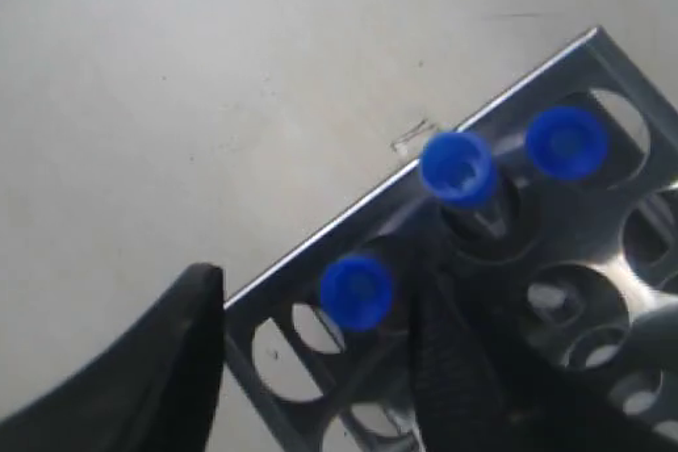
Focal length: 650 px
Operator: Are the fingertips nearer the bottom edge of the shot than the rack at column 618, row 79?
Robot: Yes.
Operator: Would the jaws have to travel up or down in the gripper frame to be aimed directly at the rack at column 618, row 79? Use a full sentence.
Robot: In gripper coordinates, the vertical direction toward the rack at column 618, row 79 is up.
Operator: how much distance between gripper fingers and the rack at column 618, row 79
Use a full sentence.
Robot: From the end effector fingertips to the rack at column 618, row 79 it is 2.9 inches.
